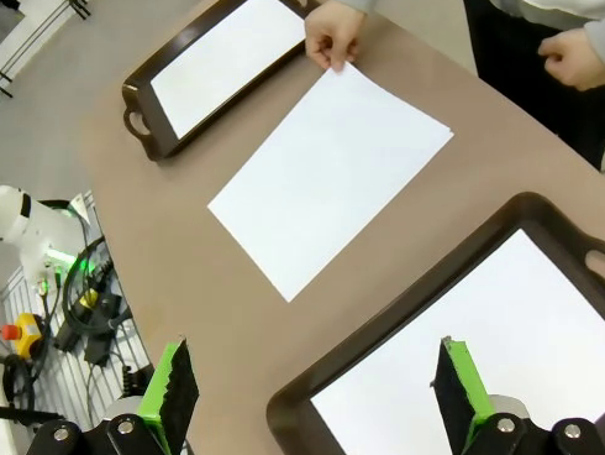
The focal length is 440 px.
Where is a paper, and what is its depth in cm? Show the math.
Pixel: (351, 145)
Endpoints: (247, 252), (396, 97)
Size in the image = √((396 - 247)² + (252 - 97)²) = 215 px
Real size ≈ 29.4 cm
Depth = focal length × real size / size in the image = 440 × 29.4 / 215 = 60.2 cm
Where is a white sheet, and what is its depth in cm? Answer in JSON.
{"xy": [263, 30], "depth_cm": 75.9}
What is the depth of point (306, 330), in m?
0.51
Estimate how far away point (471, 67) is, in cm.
163.6
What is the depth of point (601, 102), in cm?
64.6
